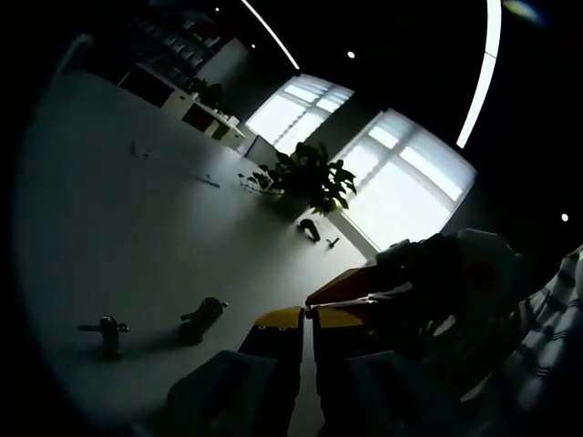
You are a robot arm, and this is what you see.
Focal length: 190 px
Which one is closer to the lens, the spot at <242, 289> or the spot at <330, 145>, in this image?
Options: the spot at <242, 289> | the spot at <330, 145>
the spot at <242, 289>
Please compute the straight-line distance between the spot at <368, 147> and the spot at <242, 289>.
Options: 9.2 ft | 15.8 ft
9.2 ft
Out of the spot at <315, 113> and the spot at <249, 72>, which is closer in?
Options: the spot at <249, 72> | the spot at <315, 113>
the spot at <315, 113>
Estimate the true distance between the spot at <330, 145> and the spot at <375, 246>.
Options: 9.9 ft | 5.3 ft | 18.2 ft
5.3 ft
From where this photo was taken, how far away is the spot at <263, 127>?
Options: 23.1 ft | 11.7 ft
11.7 ft
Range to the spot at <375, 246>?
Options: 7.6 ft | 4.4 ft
7.6 ft
